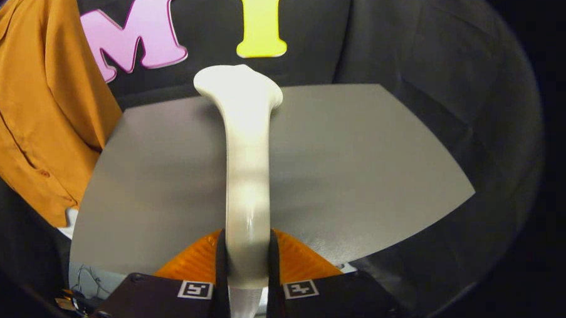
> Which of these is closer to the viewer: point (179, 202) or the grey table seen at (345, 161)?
point (179, 202)
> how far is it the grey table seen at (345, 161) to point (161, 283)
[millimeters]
220 mm
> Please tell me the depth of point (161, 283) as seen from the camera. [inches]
2.3 in
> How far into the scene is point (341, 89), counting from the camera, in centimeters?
35.7 cm
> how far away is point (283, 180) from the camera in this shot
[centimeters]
21.2 cm
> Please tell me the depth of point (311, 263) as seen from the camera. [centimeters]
9.7 cm
